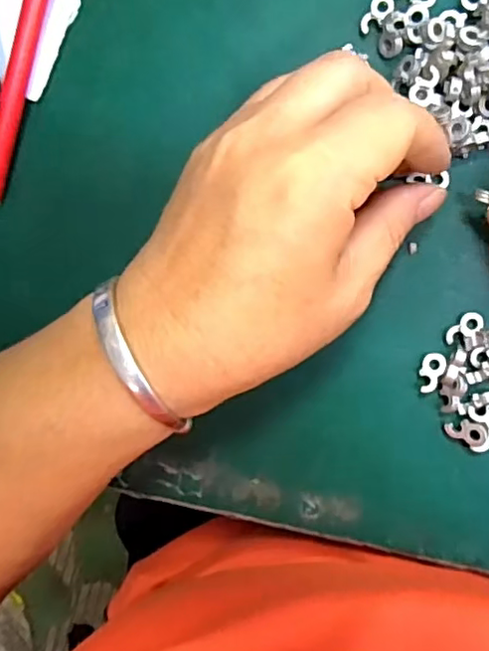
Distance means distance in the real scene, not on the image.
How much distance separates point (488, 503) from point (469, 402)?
40 millimetres

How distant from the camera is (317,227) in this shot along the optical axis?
0.159 m

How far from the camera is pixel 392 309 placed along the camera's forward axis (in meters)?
0.230

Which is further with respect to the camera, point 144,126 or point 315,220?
point 144,126

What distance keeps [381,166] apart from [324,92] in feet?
0.099

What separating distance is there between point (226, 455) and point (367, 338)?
0.239ft

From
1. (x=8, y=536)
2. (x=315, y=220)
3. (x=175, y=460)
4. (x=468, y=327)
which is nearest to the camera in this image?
(x=315, y=220)

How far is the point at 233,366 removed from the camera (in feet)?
0.572

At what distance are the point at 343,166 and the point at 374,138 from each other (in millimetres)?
14

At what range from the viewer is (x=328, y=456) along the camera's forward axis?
0.787ft

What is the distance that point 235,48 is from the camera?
8.76 inches

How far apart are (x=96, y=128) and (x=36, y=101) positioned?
0.086 ft

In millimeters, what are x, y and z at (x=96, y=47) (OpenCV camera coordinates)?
(-57, -109, 234)

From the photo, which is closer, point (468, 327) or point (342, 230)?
point (342, 230)

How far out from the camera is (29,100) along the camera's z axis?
0.237 meters

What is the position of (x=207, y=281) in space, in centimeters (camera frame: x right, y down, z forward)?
(-1.0, -1.2, 16.8)

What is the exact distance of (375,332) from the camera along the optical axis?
232 millimetres

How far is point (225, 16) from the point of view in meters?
0.223

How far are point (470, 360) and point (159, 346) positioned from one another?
0.393 ft

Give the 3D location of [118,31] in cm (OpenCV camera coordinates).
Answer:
(-4.9, -11.5, 23.2)

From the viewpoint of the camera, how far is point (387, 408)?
0.769 feet

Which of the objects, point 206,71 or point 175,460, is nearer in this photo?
point 206,71

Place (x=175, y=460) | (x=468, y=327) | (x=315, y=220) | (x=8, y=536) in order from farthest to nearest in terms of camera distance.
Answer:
1. (x=175, y=460)
2. (x=468, y=327)
3. (x=8, y=536)
4. (x=315, y=220)
